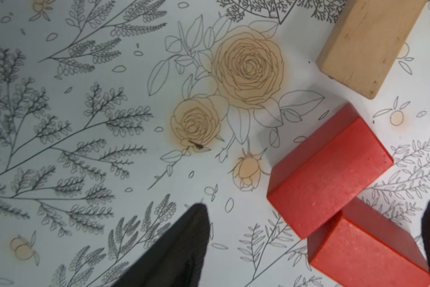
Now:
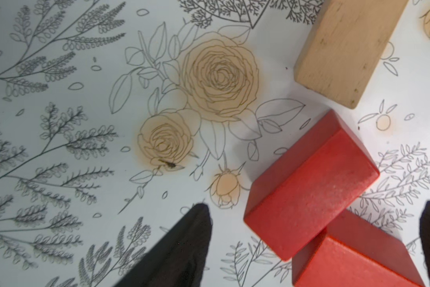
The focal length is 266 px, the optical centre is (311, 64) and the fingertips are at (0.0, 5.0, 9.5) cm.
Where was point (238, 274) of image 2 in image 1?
[254, 255]
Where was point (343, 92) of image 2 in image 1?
[363, 83]
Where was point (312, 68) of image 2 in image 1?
[336, 59]
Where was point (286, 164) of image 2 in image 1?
[306, 150]
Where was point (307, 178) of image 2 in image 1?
[325, 163]
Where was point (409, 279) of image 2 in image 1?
[418, 265]
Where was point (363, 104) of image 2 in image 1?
[379, 99]
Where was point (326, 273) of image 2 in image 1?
[341, 253]
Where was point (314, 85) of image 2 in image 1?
[337, 75]
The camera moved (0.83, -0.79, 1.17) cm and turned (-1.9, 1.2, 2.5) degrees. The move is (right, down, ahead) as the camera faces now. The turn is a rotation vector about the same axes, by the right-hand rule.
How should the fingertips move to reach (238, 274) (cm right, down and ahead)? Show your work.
Match in image 1: (254, 255)
Lens distortion: small
Without the rotation = (254, 255) rotated by (1.9, -1.2, -2.5) degrees = (258, 245)
Parallax in y = 245 - 274 = -29 px
Pixels from centre = 245 - 64 = 181 px
Depth = (focal length * move down - pixels from centre * move ahead) / parallax = (266 * (-0.79) - 181 * 1.17) / (-29) = (-210.14 - 211.77) / (-29) = -421.91 / (-29) = 14.5 cm
Right of the camera ~ -4.0 cm
Down from the camera ~ 10.7 cm
From the fingertips = (right, down, depth) - fingertips = (-4.0, 10.7, 14.5) - (0.0, 5.0, 9.5) = (-4.0, 5.7, 5.0) cm
Would closing now pinch that exact spot? no
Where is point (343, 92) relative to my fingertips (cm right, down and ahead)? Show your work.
Match in image 1: (363, 83)
Lens distortion: small
Without the rotation = (363, 83) rotated by (1.9, -1.2, -2.5) degrees = (358, 72)
Parallax in y = 72 - 92 = -20 px
Pixels from centre = 72 - 64 = 8 px
Depth = (focal length * move down - pixels from centre * move ahead) / parallax = (266 * (-0.79) - 8 * 1.17) / (-20) = (-210.14 - 9.36) / (-20) = -219.5 / (-20) = 11.0 cm
Right of the camera = (x - centre x) * depth / focal length = (343 - 311) * 11.0 / 266 = 1.3 cm
Down from the camera = (y - centre y) * depth / focal length = (92 - 64) * 11.0 / 266 = 1.2 cm
From the fingertips = (right, down, depth) - fingertips = (1.3, 1.2, 11.0) - (0.0, 5.0, 9.5) = (1.3, -3.8, 1.5) cm
Would closing now pinch that exact spot? no
